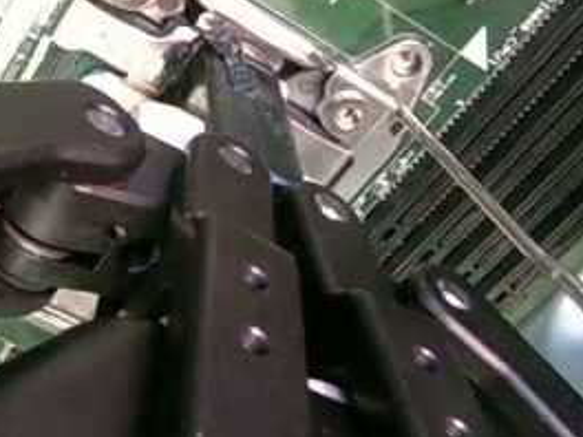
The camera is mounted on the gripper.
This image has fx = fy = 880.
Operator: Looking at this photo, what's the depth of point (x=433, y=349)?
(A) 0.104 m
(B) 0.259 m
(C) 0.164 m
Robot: A
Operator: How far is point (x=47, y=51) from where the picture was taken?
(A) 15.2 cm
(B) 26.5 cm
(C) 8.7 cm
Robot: A
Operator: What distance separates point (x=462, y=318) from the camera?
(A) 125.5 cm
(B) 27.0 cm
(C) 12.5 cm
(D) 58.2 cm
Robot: C
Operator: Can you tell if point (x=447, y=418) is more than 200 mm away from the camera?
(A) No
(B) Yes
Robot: A
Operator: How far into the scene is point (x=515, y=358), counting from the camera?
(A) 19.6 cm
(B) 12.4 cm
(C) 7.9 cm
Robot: B
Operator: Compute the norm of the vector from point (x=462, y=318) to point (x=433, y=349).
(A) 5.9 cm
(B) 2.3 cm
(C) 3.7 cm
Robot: B
